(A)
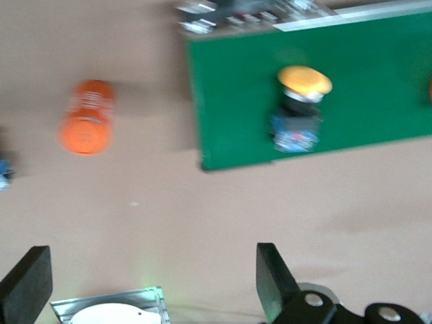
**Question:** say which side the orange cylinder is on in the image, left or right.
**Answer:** left

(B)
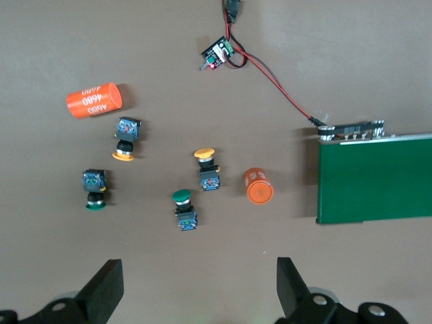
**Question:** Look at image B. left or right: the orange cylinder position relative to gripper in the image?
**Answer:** left

